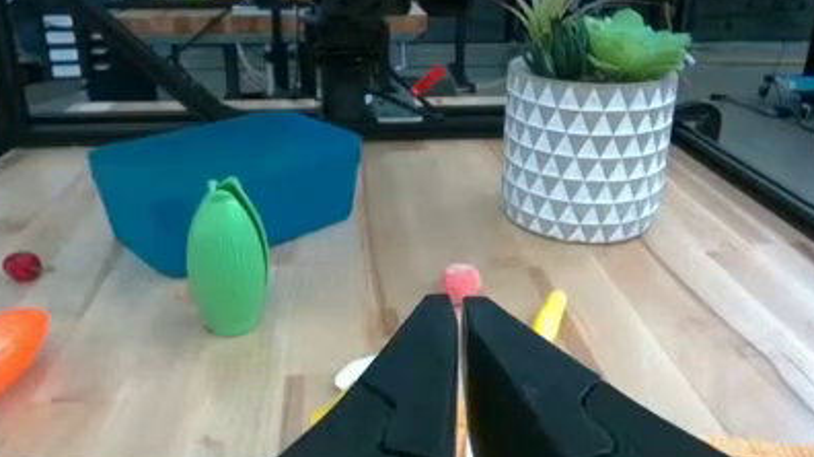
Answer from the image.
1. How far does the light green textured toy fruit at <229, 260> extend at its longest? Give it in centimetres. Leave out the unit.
9.1
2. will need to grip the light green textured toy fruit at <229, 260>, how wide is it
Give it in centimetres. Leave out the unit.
4.5
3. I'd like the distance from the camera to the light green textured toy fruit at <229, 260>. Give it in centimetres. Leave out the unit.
38.0
